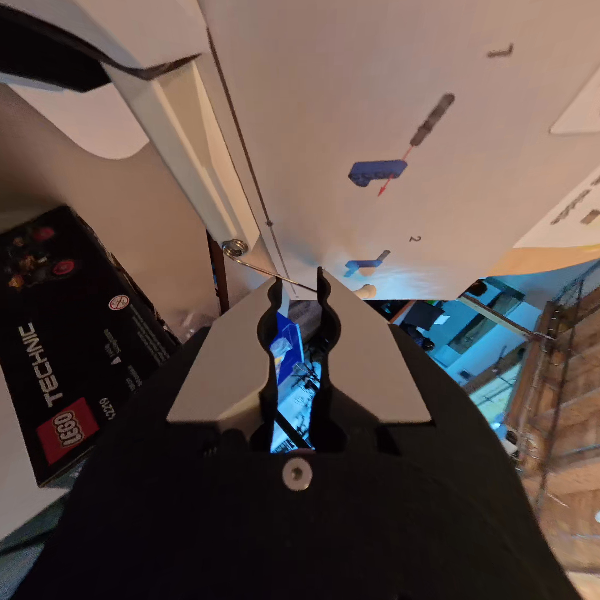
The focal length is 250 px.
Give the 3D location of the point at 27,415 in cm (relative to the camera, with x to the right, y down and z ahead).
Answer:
(-12.5, 5.3, 11.5)

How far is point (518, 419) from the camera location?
4.20 metres

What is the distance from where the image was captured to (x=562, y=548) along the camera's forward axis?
2.77 meters

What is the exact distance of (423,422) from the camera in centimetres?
6.3

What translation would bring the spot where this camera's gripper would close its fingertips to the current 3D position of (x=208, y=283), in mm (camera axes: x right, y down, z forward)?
(-135, -10, 217)

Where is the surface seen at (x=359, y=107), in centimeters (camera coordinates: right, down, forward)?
(1.7, -5.5, 7.2)

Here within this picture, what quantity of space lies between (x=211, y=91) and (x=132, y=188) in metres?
0.21

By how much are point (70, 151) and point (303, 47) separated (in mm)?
218

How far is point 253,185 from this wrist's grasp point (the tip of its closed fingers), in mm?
64

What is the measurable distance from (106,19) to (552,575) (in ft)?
0.37

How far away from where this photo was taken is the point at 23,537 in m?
1.56

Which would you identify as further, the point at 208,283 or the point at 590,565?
the point at 590,565

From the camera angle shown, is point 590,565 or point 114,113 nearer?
point 114,113

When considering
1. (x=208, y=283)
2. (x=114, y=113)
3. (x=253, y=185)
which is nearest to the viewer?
(x=253, y=185)

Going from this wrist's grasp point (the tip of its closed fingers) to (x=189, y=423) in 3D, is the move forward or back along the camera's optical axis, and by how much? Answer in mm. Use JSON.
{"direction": "back", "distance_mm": 90}

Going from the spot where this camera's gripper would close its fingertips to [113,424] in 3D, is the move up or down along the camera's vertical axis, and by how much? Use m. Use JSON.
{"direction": "down", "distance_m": 0.045}

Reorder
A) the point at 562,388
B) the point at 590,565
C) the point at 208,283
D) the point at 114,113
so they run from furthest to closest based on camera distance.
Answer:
the point at 562,388
the point at 590,565
the point at 208,283
the point at 114,113

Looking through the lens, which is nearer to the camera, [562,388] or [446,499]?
[446,499]

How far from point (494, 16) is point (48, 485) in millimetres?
206

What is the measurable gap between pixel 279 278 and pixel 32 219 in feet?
0.69

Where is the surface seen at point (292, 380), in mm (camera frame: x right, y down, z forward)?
(-115, 1216, 3789)

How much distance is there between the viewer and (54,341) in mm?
136

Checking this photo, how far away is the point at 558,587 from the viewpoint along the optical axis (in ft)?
0.13

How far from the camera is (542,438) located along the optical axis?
402.1cm

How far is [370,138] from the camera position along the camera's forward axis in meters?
0.08

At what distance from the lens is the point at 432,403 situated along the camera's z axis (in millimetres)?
67

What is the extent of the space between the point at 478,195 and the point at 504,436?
476.3 cm
